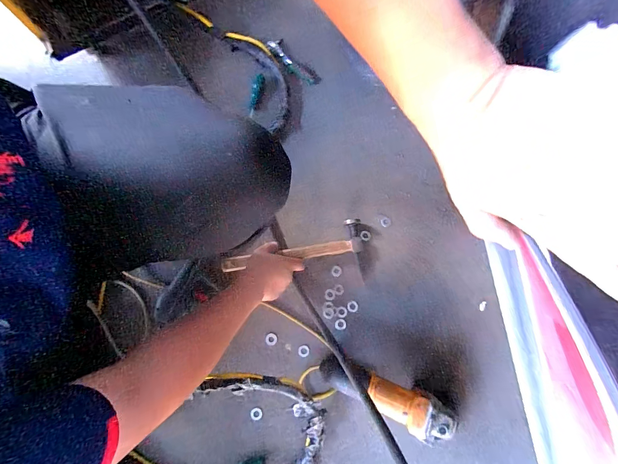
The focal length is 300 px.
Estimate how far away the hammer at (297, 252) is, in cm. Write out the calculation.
Edge pixels: (222, 259), (362, 251)
Physical span parallel to the image plane ≈ 30.2 cm
Apparent span = √((362 − 222)² + (259 − 251)²) = 140 px
Distance from the camera = focal length × physical span / apparent span = 300 × 30.2 / 140 = 64.7 cm
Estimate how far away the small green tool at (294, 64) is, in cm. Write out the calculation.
Edge pixels: (270, 40), (316, 84)
Physical span parallel to the image plane ≈ 15.9 cm
Apparent span = √((316 − 270)² + (84 − 40)²) = 64 px
Distance from the camera = focal length × physical span / apparent span = 300 × 15.9 / 64 = 74.5 cm
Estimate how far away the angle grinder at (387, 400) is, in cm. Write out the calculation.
Edge pixels: (326, 356), (453, 435)
Physical span parallel to the image plane ≈ 29.4 cm
Apparent span = √((453 − 326)² + (435 − 356)²) = 150 px
Distance from the camera = focal length × physical span / apparent span = 300 × 29.4 / 150 = 58.8 cm
